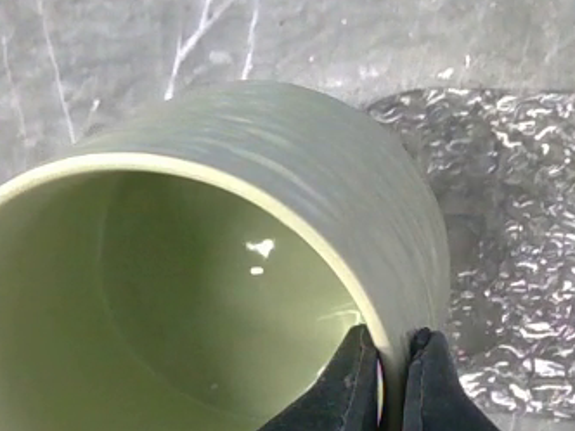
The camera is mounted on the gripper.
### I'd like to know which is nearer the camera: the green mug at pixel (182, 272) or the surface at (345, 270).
The surface at (345, 270).

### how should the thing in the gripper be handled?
keep a steady, gentle grip on the cup's rim so it doesn't slip or chip.

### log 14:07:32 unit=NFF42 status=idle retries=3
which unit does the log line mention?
the log line mentions unit NFF42.

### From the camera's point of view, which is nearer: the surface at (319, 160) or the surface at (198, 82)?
The surface at (319, 160).

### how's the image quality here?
a bit soft and grainy, with bright glare spots

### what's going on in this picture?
a gripper with dark fingers is pinching the rim of a green cup above a grey streaked surface with a shiny, crinkly patch on it.

